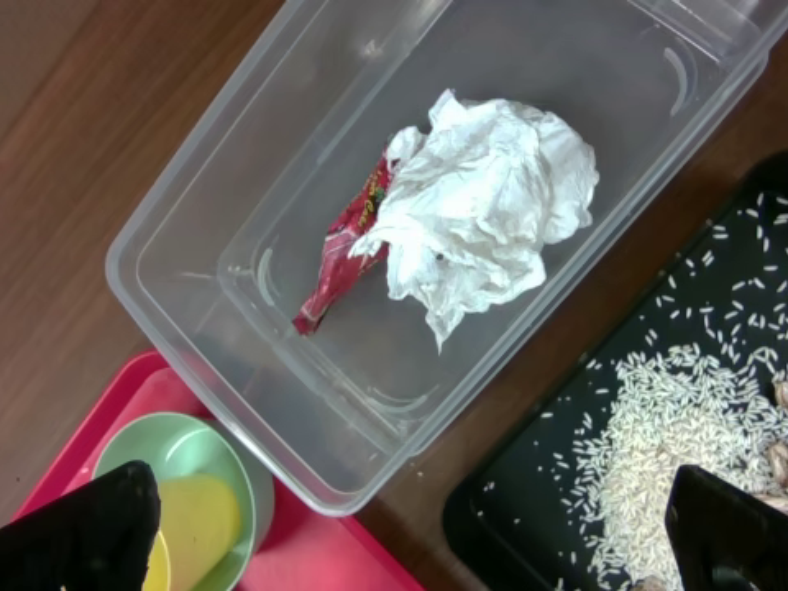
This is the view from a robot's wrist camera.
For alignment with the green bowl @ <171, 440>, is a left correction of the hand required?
yes
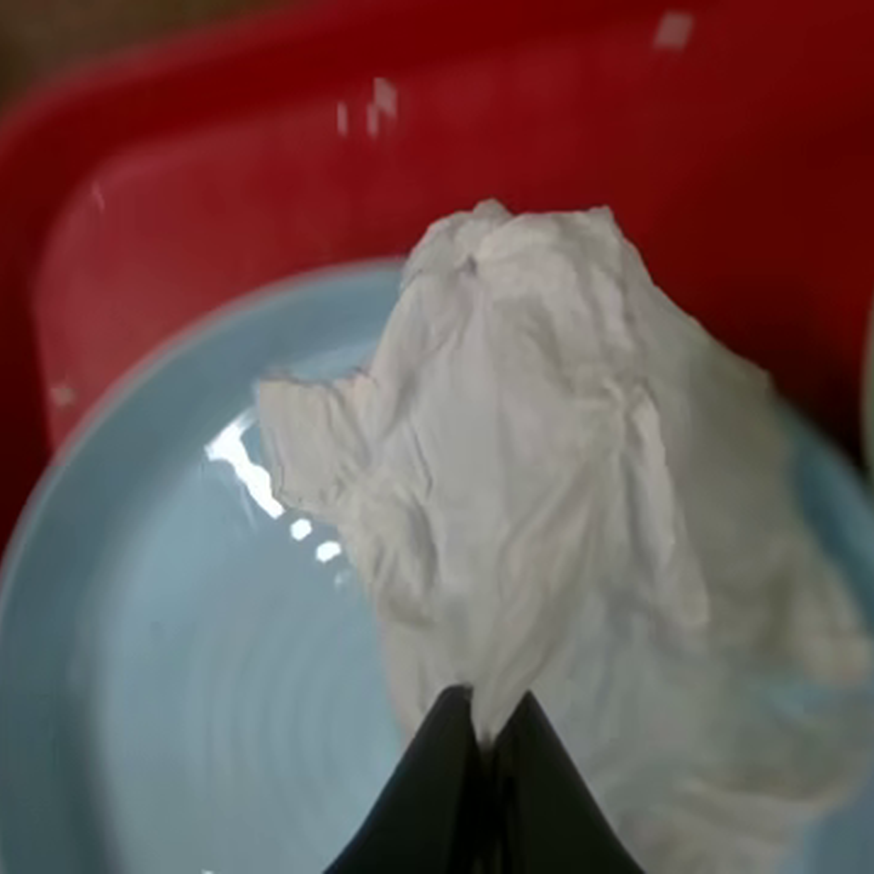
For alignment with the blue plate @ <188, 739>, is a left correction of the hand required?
yes
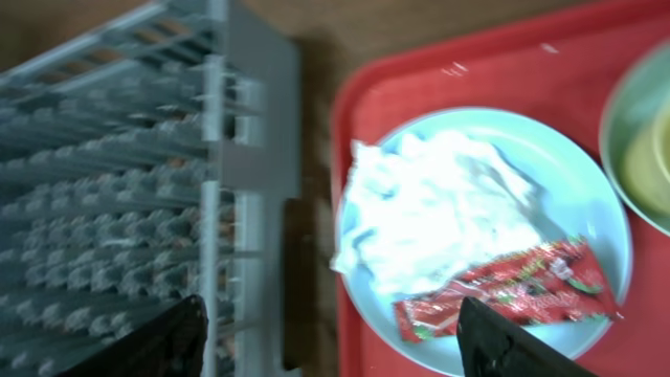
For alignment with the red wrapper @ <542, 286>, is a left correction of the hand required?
no
